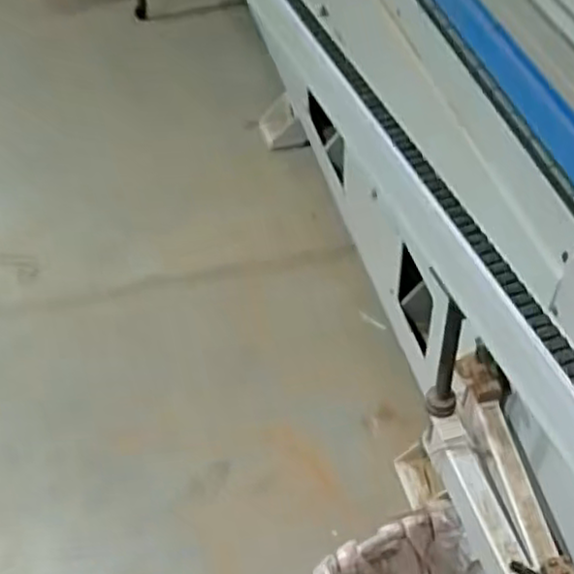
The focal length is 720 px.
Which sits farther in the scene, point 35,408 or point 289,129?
point 289,129

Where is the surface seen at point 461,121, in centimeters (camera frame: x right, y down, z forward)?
(39.4, -35.7, 164.2)

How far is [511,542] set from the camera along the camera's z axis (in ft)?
3.122

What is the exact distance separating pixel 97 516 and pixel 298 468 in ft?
1.586

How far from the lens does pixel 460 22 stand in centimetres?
128.4

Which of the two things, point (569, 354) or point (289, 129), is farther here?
point (289, 129)

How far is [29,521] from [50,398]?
351mm

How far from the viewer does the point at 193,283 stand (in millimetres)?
2133

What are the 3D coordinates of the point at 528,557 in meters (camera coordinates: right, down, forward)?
(0.342, 0.384, 0.934)

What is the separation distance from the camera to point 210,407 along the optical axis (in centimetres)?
189.4

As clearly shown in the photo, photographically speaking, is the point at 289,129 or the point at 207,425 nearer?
the point at 207,425

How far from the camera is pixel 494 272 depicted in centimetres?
83.3

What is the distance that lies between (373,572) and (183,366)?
0.893 meters

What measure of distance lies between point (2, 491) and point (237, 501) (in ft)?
1.840

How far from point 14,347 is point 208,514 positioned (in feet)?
2.498

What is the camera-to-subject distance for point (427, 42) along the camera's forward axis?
1.490m

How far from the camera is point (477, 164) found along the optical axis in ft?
5.619

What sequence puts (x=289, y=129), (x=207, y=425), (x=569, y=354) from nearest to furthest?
1. (x=569, y=354)
2. (x=207, y=425)
3. (x=289, y=129)

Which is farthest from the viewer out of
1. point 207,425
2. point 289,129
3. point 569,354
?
point 289,129

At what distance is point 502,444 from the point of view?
1088 millimetres

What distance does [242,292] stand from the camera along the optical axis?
7.080 ft

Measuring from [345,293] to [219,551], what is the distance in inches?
34.28

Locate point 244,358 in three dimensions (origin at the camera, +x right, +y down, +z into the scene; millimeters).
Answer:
(-109, 206, 2004)
